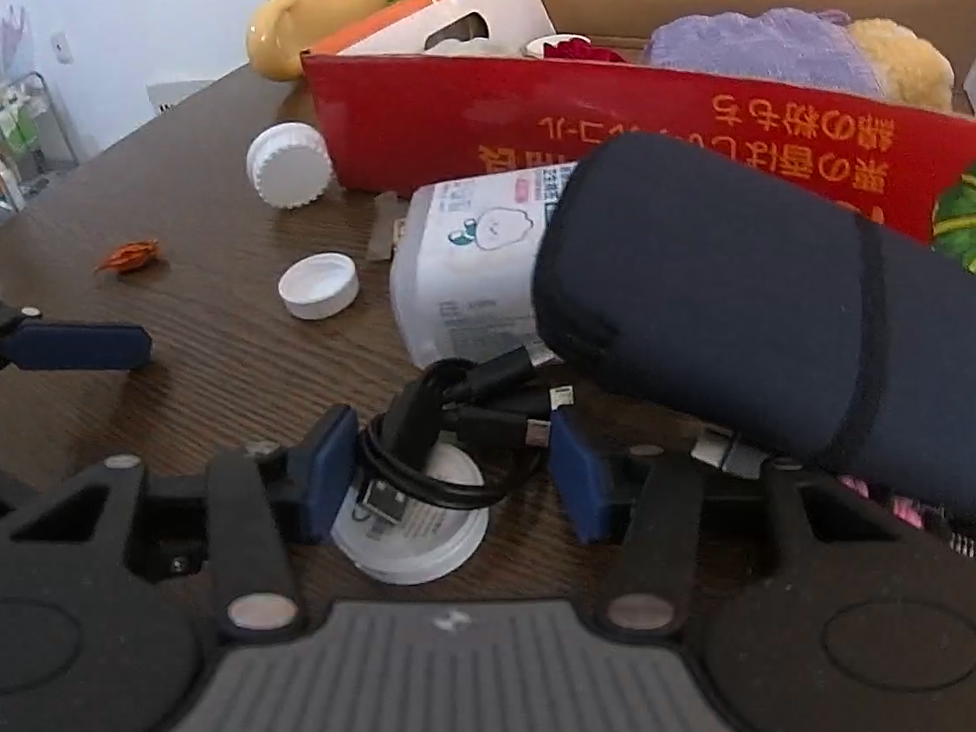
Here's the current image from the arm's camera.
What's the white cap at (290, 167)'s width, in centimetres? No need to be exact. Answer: 4 cm
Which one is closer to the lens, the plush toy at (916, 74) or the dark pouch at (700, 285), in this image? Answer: the dark pouch
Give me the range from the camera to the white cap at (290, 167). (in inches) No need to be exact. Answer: 11 in
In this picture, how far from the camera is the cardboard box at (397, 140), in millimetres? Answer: 271 mm
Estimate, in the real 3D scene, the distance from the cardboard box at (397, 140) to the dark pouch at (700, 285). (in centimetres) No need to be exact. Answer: 18 cm
